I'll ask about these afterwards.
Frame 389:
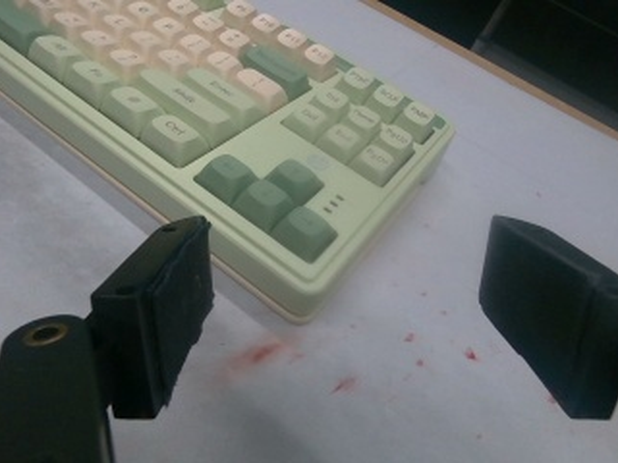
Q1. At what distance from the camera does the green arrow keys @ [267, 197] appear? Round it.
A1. about 16 cm

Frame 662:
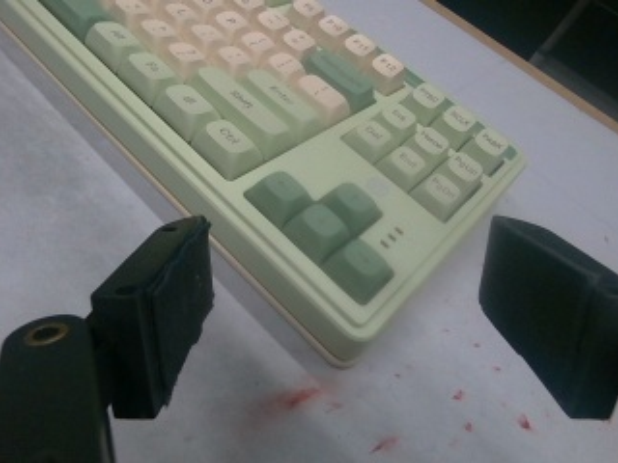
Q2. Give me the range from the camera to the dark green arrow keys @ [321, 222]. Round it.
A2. about 14 cm

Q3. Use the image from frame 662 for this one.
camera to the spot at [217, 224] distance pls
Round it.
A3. about 15 cm

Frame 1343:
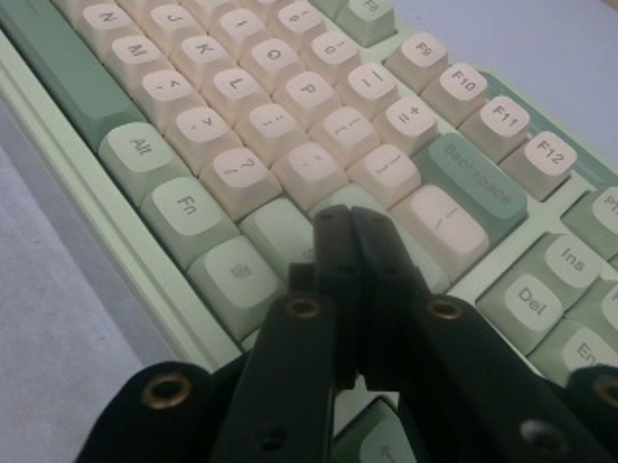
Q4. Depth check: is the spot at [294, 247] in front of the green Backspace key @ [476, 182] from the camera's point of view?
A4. yes

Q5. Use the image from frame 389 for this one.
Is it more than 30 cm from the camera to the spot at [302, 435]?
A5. no

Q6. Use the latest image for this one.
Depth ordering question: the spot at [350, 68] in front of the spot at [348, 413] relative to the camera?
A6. no

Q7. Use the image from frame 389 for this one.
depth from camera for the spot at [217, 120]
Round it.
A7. about 18 cm

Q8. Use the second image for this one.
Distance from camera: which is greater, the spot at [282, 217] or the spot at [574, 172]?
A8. the spot at [574, 172]

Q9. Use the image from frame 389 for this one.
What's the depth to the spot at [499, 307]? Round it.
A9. about 9 cm

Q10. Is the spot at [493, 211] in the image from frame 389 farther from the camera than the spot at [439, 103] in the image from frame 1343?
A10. yes

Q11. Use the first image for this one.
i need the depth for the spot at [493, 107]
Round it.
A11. about 35 cm

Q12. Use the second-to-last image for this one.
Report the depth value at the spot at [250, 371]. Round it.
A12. about 13 cm

